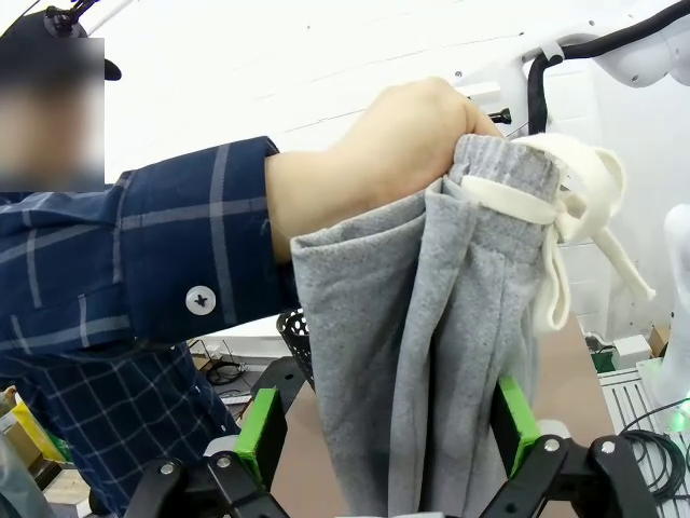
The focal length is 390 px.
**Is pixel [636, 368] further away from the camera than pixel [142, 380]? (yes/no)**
yes

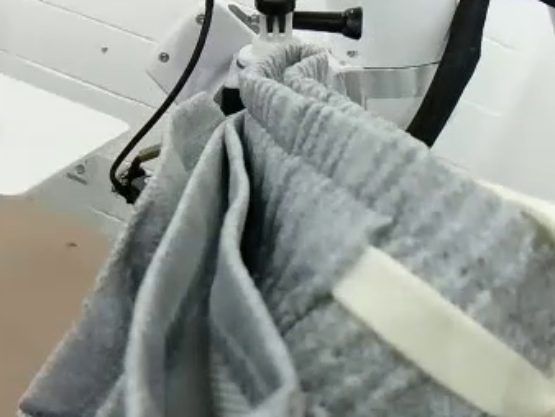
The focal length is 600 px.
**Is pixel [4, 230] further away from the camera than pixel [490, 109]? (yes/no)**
no

